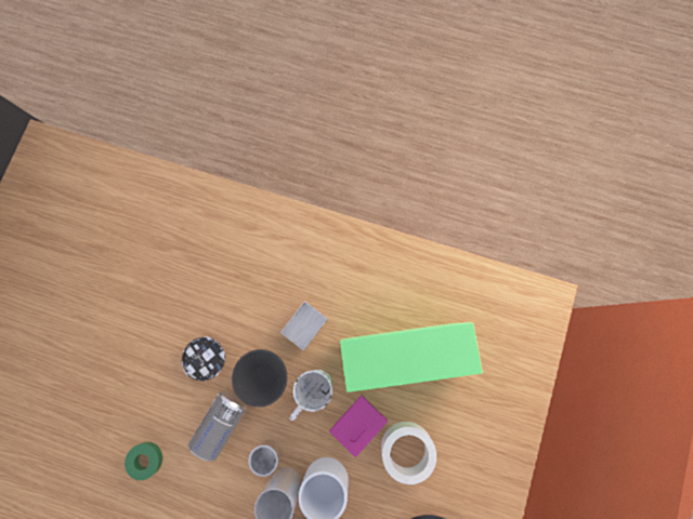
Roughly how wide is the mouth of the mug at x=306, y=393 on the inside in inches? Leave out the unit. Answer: 2.7
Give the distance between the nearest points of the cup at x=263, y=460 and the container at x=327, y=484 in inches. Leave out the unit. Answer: 2.3
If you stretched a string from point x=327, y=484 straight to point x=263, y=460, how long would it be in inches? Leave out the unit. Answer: 5.5
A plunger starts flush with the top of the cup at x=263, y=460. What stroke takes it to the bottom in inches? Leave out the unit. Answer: 2.4
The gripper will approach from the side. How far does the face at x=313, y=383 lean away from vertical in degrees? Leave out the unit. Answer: 90
